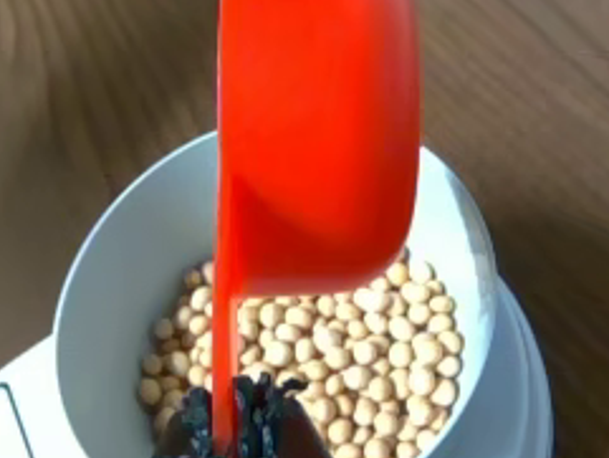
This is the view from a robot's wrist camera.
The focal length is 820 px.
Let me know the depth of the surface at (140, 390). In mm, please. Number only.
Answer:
247
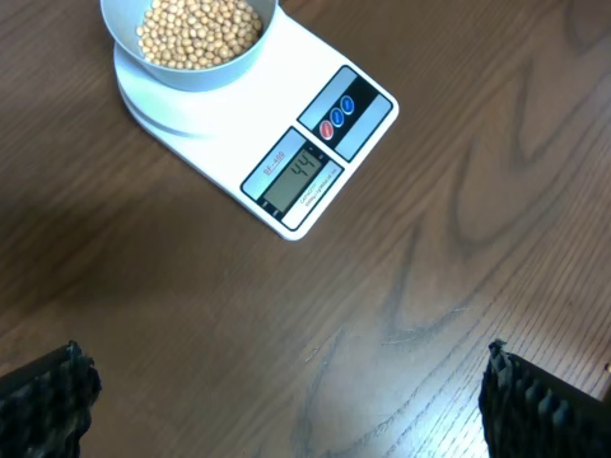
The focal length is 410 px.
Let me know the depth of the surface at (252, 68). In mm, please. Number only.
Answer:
322
